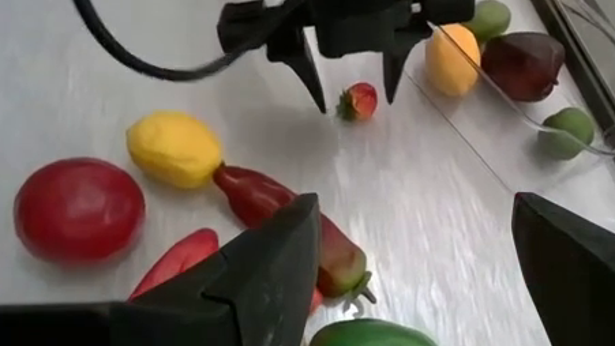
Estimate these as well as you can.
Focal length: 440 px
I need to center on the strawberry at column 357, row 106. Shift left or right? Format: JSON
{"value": "left"}
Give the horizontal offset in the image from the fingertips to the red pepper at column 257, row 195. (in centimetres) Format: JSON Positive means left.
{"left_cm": 9.2}
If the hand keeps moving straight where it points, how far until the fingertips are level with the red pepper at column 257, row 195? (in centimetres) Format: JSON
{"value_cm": 17.6}
